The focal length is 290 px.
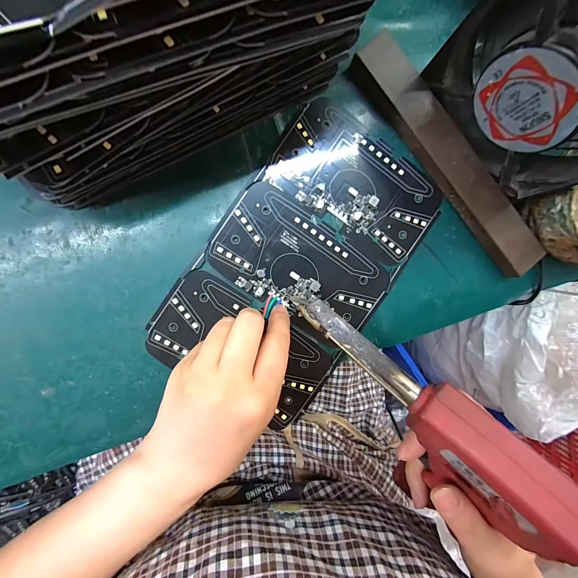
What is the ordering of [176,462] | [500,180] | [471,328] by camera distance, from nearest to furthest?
[176,462] → [500,180] → [471,328]

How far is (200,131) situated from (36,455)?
0.857 feet

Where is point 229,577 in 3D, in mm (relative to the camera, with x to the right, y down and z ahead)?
(-32, 152, 152)

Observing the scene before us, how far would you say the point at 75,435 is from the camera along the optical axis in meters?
0.214

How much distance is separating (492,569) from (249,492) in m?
0.173

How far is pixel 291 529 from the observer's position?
0.184 m

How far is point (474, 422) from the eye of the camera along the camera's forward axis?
5.65 inches

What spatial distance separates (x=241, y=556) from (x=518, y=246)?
281mm

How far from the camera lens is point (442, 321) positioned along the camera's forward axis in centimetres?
23.9

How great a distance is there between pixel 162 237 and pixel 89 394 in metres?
0.129

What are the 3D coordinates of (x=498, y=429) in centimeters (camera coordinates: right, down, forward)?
(10.3, 6.9, 14.1)

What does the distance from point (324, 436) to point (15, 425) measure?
281 millimetres

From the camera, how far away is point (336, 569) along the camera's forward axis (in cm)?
16.4

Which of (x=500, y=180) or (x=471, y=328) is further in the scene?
(x=471, y=328)

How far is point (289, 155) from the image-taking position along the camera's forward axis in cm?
21.8

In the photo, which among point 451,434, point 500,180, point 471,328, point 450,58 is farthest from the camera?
point 471,328

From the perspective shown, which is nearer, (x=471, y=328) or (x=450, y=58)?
(x=450, y=58)

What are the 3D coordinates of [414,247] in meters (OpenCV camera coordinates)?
(0.101, -0.033, 0.232)

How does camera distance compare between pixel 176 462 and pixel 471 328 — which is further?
pixel 471 328

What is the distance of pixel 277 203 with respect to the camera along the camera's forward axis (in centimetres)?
21.5

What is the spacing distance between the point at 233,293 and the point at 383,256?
0.397ft

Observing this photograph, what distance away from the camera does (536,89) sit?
16.0 cm

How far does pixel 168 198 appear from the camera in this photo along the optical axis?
8.33 inches
